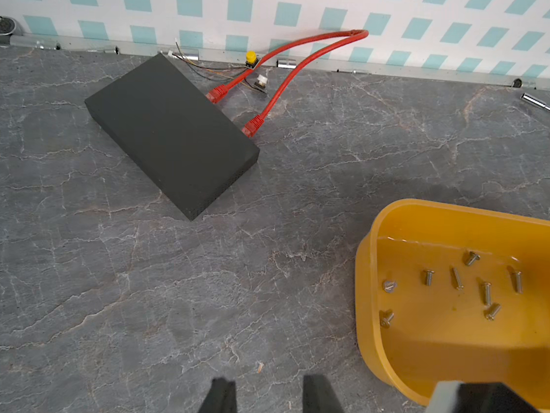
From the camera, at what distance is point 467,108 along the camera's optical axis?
0.476 m

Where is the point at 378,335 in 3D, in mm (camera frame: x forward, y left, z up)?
(269, -83, -98)

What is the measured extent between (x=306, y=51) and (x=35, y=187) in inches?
14.28

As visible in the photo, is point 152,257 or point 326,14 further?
point 326,14

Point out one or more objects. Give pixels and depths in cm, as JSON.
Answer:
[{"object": "black slab", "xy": [172, 135], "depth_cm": 33.4}]

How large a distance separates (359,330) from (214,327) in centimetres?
13.4

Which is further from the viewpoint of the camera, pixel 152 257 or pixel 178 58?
pixel 178 58

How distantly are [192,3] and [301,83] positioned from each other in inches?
6.19

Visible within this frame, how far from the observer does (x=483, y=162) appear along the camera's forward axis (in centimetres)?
44.6

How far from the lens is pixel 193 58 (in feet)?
1.347

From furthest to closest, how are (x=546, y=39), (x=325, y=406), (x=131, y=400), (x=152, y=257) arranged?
(x=546, y=39), (x=152, y=257), (x=131, y=400), (x=325, y=406)

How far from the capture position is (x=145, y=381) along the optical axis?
0.273 metres

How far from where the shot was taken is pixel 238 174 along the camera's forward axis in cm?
34.7

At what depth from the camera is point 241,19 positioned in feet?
1.366

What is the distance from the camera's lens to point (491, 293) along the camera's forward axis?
0.370 m

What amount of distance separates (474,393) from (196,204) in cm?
24.7

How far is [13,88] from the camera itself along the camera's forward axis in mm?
345

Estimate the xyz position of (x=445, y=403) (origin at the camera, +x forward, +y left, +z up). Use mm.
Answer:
(159, -81, -88)
